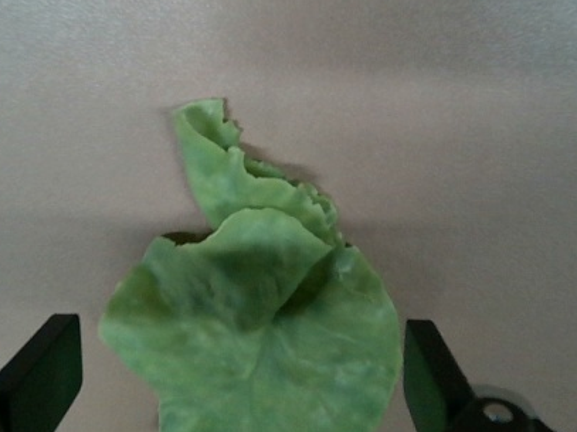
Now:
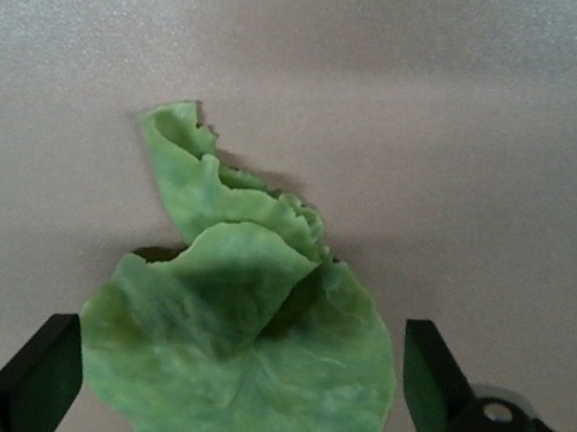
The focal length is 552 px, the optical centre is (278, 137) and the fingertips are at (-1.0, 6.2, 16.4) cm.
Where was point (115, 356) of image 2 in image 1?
[146, 330]
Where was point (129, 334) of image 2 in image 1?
[158, 311]
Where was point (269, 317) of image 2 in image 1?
[287, 295]
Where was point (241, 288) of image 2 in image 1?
[263, 268]
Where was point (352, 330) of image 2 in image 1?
[362, 308]
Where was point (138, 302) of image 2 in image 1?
[166, 282]
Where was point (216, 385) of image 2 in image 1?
[237, 358]
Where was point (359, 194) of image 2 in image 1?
[370, 184]
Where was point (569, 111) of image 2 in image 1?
[561, 109]
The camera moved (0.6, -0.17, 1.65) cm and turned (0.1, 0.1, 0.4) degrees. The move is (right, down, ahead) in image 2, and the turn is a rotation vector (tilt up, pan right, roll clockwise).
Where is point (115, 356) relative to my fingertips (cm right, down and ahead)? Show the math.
Match in image 1: (146, 330)
Lens distortion: small
Corrected for the turn = (146, 330) rotated by (-0.1, -0.1, -0.4) degrees = (146, 332)
Parallax in x = 146 − 115 = 31 px
Pixels from centre = 146 − 278 = -132 px
Depth = (focal length × move right − pixels from centre × move ahead) ÷ parallax = (552 × 0.6 − (-132) × 1.65) ÷ 31 = (331.2 − (-217.8)) ÷ 31 = 549 ÷ 31 = 17.7 cm
Right of the camera = (x − centre x) × depth ÷ focal length = (115 − 278) × 17.7 ÷ 552 = -5.2 cm
Down from the camera = (y − centre y) × depth ÷ focal length = (356 − 137) × 17.7 ÷ 552 = 7.0 cm
Offset = (right, down, depth) − fingertips = (-5.2, 7.0, 17.7) − (-1.0, 6.2, 16.4) = (-4.2, 0.8, 1.3) cm
Between the fingers? maybe
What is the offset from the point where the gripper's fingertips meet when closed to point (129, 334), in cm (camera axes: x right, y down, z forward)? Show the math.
Match in image 1: (158, 311)
Lens distortion: small
Corrected for the turn = (158, 311) rotated by (-0.1, -0.1, -0.4) degrees = (158, 313)
Parallax in x = 158 − 129 = 29 px
Pixels from centre = 158 − 278 = -120 px
Depth = (focal length × move right − pixels from centre × move ahead) ÷ parallax = (552 × 0.6 − (-120) × 1.65) ÷ 29 = (331.2 − (-198)) ÷ 29 = 529.2 ÷ 29 = 18.2 cm
Right of the camera = (x − centre x) × depth ÷ focal length = (129 − 278) × 18.2 ÷ 552 = -4.9 cm
Down from the camera = (y − centre y) × depth ÷ focal length = (334 − 137) × 18.2 ÷ 552 = 6.5 cm
Offset = (right, down, depth) − fingertips = (-4.9, 6.5, 18.2) − (-1.0, 6.2, 16.4) = (-3.9, 0.3, 1.8) cm
Between the fingers? no
